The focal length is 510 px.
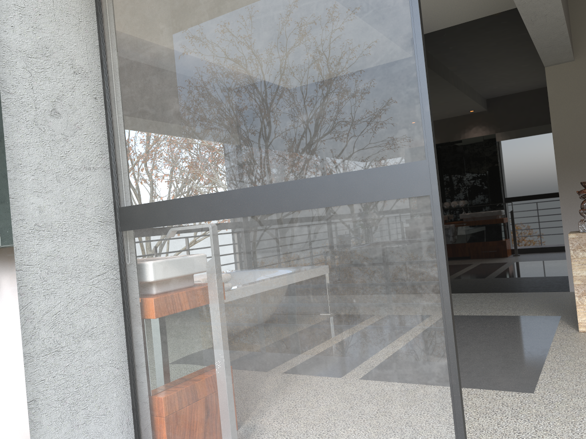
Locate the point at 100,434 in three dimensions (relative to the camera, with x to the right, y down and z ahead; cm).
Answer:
(-70, 80, 184)

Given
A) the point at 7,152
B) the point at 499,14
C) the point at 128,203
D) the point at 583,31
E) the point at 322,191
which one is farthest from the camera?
the point at 499,14

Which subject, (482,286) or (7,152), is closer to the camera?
(7,152)

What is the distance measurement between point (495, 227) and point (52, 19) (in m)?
4.87

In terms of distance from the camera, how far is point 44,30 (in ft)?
5.92

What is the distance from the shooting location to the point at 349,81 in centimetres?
358

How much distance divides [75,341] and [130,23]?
3.23 m

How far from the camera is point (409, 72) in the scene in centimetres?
371

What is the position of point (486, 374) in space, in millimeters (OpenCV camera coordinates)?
(1094, 906, 2875)

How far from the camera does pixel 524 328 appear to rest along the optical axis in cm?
382

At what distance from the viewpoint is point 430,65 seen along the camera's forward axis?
19.1 ft

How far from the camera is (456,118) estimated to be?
18.7 feet

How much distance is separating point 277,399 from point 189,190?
1083cm

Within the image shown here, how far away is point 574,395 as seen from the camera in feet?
8.00

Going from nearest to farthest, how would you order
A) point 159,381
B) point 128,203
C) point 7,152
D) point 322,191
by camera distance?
point 322,191 → point 7,152 → point 159,381 → point 128,203

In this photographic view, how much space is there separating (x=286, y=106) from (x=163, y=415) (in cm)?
197

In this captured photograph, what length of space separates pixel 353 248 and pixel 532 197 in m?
4.60

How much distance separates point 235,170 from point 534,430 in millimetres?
4494

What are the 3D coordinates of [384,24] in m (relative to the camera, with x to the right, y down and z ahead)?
(0.69, -1.45, 3.86)

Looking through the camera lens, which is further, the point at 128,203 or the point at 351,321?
the point at 128,203

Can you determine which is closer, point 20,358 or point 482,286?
point 20,358

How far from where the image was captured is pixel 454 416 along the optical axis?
132 cm

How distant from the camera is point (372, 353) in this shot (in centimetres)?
229
